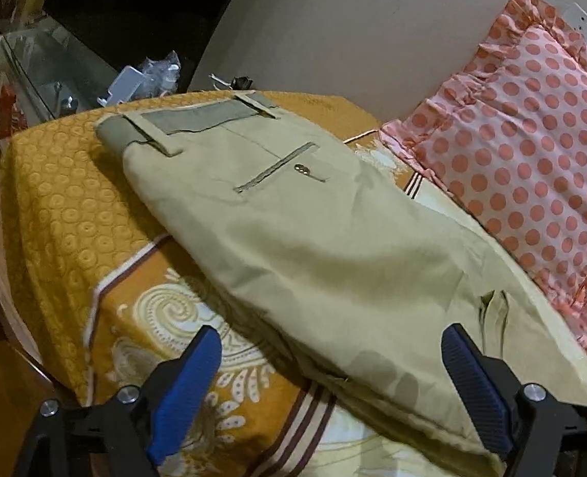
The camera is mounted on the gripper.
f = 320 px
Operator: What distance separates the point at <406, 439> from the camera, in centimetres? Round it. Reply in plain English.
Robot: The camera is separated from the point at <406, 439> by 12 centimetres.
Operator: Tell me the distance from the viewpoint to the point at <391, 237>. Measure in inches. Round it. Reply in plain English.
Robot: From where the picture was taken, the point at <391, 237> is about 8 inches away.
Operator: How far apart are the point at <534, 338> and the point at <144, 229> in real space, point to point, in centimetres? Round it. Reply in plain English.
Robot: A straight line from the point at <534, 338> to the point at <144, 229> would be 38 centimetres long.
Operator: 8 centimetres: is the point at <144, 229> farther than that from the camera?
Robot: Yes.
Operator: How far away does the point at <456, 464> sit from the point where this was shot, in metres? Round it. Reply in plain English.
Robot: The point at <456, 464> is at a depth of 0.12 metres.
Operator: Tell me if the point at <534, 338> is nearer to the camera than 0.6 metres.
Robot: Yes.
